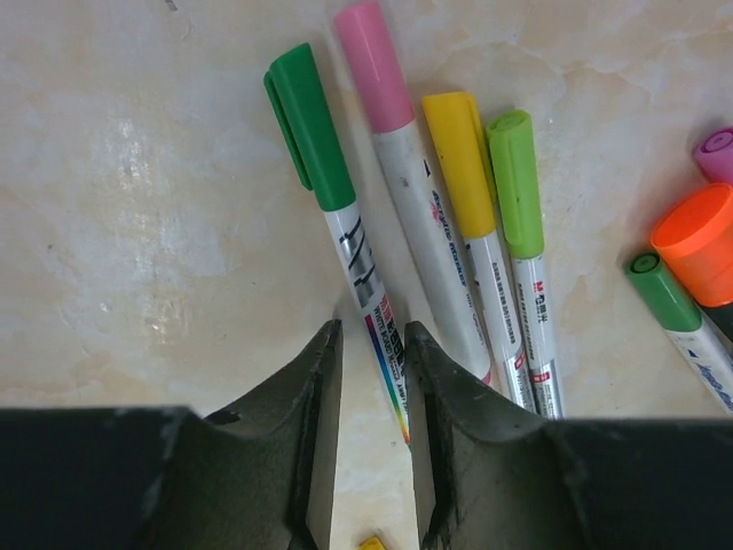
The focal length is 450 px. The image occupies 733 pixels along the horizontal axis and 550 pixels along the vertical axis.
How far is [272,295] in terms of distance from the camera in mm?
145

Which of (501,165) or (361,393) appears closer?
(501,165)

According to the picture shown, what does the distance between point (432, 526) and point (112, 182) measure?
12.1 cm

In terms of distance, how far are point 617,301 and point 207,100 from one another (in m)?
0.147

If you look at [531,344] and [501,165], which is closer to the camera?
[501,165]

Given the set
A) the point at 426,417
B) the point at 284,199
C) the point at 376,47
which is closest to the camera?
the point at 426,417

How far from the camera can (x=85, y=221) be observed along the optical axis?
0.131m

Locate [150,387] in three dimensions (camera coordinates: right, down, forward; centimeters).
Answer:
(-7.8, 4.0, 15.7)

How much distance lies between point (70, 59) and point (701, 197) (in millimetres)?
181

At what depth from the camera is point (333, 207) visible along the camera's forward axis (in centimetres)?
12.0

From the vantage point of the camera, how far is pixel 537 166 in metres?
0.133

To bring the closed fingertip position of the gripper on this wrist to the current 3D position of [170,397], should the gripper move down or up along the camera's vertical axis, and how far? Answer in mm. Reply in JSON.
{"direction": "down", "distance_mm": 24}

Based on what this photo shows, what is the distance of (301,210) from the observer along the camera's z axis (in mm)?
134

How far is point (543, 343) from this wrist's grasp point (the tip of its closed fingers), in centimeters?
5.7

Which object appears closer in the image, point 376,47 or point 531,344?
point 376,47

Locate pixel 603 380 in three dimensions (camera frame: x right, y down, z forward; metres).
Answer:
(0.088, 0.040, 0.170)

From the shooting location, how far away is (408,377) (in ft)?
0.439

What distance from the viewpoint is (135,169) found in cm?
12.6

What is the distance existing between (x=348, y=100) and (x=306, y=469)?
9.4 centimetres

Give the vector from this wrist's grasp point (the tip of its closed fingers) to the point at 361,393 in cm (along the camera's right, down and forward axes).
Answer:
(-0.5, 2.4, 1.5)

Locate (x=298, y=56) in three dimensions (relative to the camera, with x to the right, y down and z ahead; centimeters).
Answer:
(-1.7, -5.1, 10.4)

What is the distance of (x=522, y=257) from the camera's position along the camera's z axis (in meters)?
0.135

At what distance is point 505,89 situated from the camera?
0.124m

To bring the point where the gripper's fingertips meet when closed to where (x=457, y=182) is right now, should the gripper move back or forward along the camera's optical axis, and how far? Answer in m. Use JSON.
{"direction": "back", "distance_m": 0.025}

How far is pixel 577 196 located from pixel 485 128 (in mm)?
38

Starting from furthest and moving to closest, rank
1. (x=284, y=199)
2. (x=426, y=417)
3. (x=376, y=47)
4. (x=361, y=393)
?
(x=361, y=393) → (x=284, y=199) → (x=376, y=47) → (x=426, y=417)

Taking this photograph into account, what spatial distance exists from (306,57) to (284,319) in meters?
0.080
